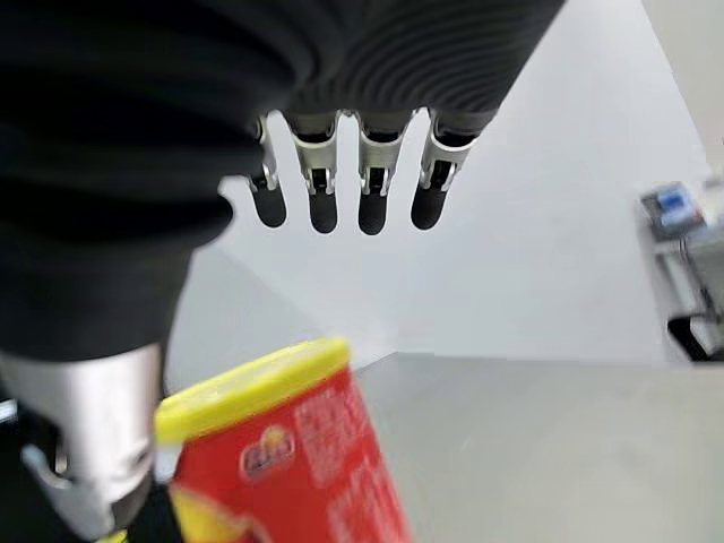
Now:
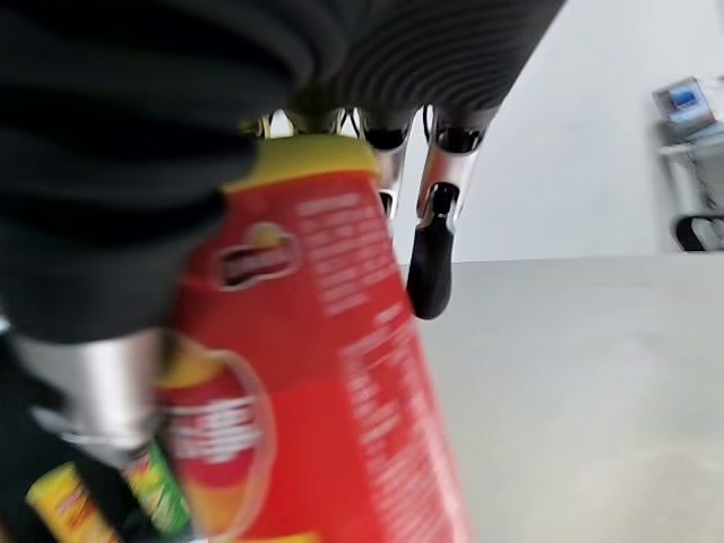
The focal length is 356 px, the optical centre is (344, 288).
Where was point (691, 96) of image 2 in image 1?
[679, 201]
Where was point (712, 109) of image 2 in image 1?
[700, 213]
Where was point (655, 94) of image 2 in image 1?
[643, 199]
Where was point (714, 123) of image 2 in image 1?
[704, 226]
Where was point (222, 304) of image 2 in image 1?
moved
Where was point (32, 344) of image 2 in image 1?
on the gripper
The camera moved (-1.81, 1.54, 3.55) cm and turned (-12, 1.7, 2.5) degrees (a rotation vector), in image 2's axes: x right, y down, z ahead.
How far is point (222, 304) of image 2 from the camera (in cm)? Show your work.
Match in image 1: it moved, so can't triangulate
Depth by eye ≈ 7.8 cm
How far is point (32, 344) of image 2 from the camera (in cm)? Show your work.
Match in image 1: it moves with the camera, so can't triangulate
Depth by eye ≈ 6.4 cm
